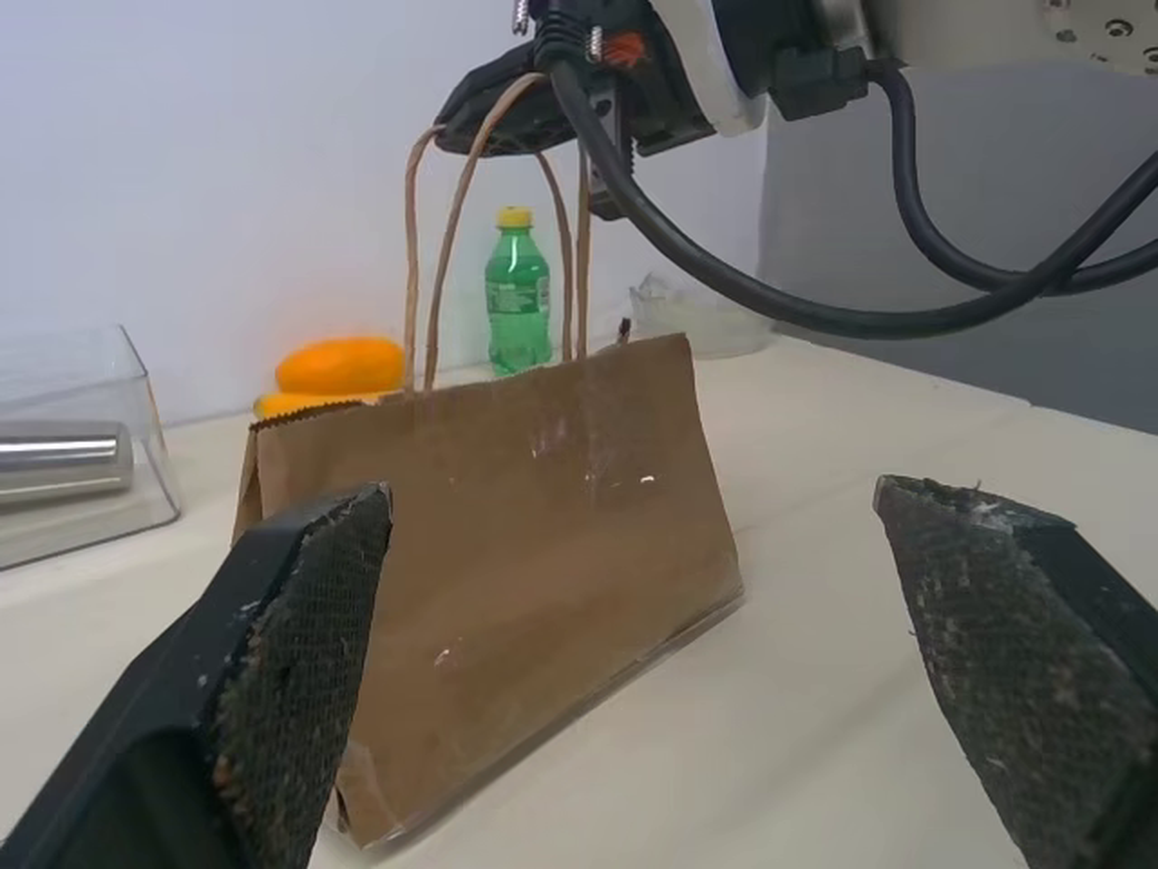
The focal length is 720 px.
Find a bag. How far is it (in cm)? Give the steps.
Location: (565, 551)
Edges: (450, 388), (538, 743)
Size in the image = sqrt((538 - 450)^2 + (743 - 388)^2) = 366 px
Actual size: about 14.1 cm
Distance from the camera = focal length * actual size / size in the image = 720 * 14.1 / 366 = 27.7 cm
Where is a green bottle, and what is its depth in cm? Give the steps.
Location: (516, 270)
Edges: (487, 291), (549, 290)
Size in the image = sqrt((549 - 487)^2 + (291 - 290)^2) = 62 px
Actual size: about 5.8 cm
Distance from the camera = focal length * actual size / size in the image = 720 * 5.8 / 62 = 67.4 cm
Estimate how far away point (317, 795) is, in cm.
7.4
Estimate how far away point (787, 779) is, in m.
0.25
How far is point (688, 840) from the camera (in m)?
0.23
